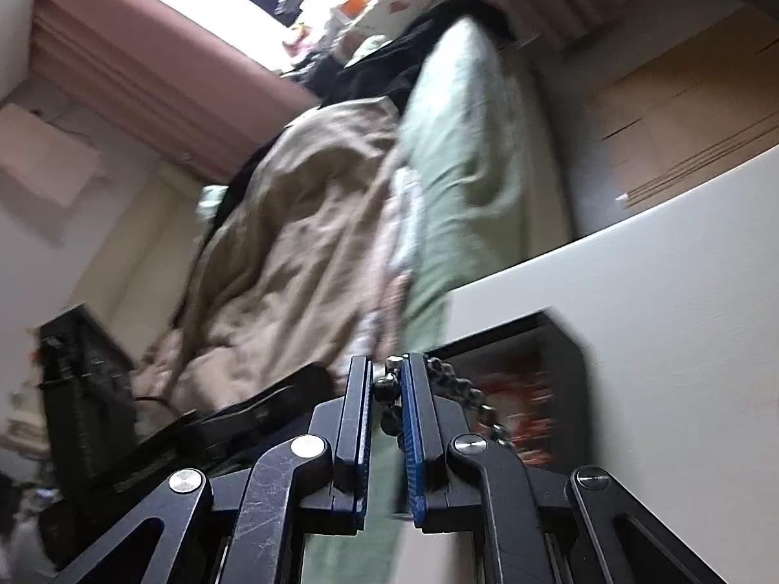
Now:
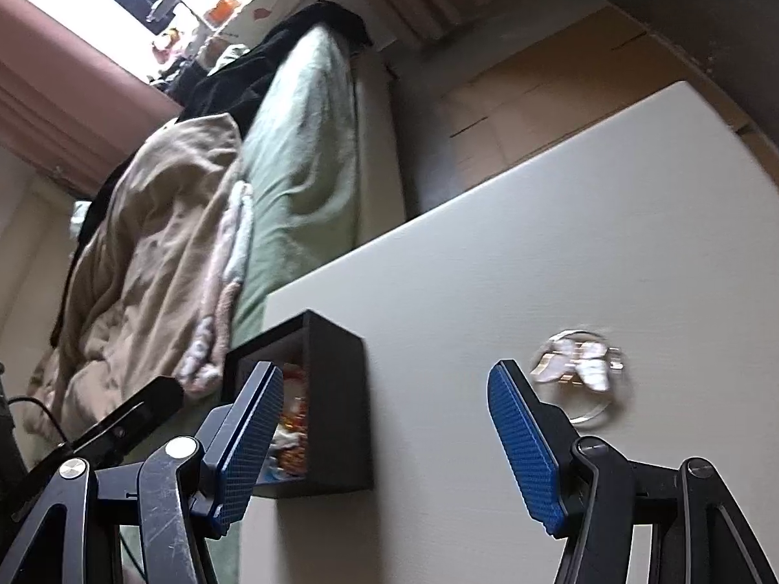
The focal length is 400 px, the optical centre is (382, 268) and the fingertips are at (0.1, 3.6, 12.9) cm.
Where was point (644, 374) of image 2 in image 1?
out of view
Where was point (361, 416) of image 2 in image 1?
[589, 434]
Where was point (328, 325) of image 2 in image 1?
[564, 325]
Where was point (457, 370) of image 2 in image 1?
[698, 384]
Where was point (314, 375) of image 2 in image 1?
[558, 384]
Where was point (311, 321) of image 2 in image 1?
[547, 321]
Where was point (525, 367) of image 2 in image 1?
[776, 384]
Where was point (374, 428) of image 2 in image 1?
[601, 444]
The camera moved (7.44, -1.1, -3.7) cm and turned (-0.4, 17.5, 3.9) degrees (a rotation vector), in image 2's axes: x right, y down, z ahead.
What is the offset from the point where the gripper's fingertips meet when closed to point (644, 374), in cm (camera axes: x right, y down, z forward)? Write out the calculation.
Same point in image 1: out of view, so can't triangulate
Depth ~ 16.0 cm
Right of the camera ~ 12.8 cm
Down from the camera ~ 5.2 cm
From the fingertips = (right, down, depth) - fingertips = (12.8, 5.2, 16.0) - (0.1, 3.6, 12.9) = (12.7, 1.6, 3.1) cm
Between the fingers? no
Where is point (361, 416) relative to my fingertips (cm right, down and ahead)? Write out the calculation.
Same point in image 1: (589, 434)
Lens distortion: too large to triangulate
Depth ~ 25.3 cm
Right of the camera ~ -1.4 cm
Down from the camera ~ 9.9 cm
From the fingertips = (right, down, depth) - fingertips = (-1.4, 9.9, 25.3) - (0.1, 3.6, 12.9) = (-1.5, 6.3, 12.4) cm
Between the fingers? no
